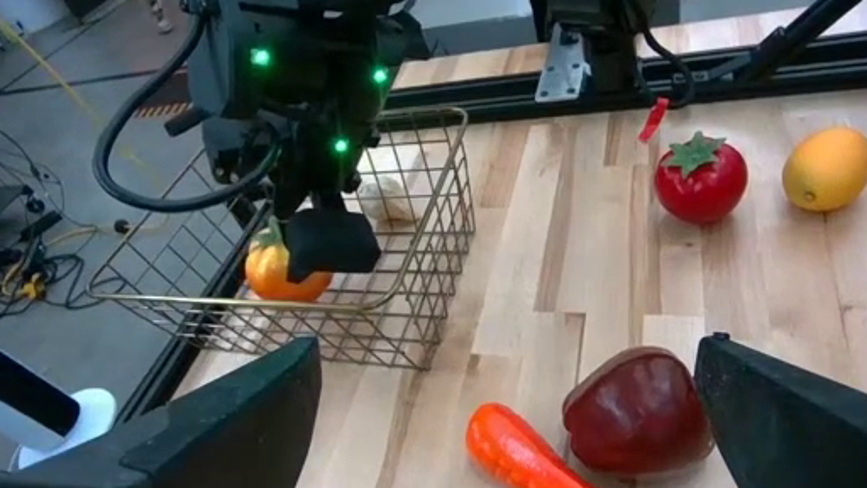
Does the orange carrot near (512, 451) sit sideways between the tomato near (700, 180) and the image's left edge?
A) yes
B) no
A)
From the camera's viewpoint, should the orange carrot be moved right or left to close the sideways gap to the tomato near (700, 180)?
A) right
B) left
A)
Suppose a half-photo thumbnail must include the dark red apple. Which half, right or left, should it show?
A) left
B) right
B)
